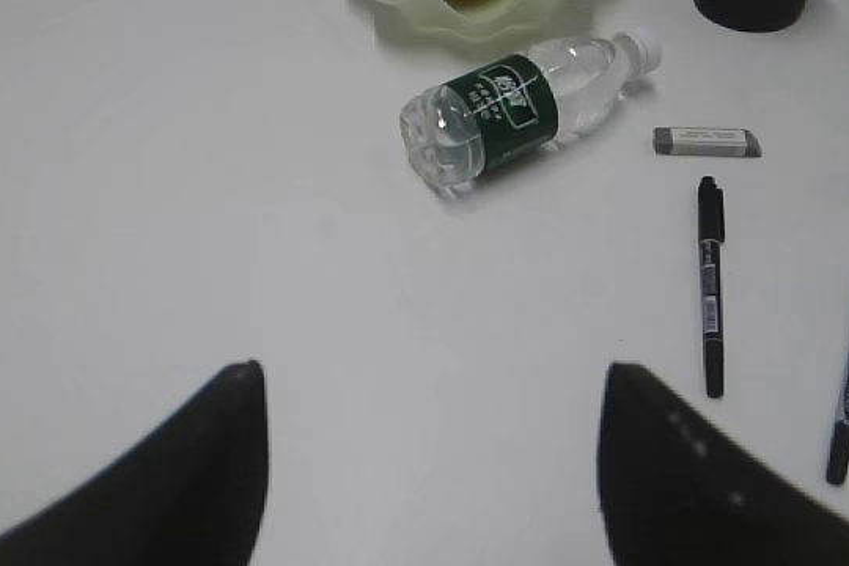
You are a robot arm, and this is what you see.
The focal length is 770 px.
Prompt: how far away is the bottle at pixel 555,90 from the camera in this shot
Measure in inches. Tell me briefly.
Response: The bottle at pixel 555,90 sits 17.8 in from the camera.

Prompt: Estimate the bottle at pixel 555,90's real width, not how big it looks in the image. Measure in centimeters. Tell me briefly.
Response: A grasp on the bottle at pixel 555,90 requires a jaw opening of about 5.4 cm.

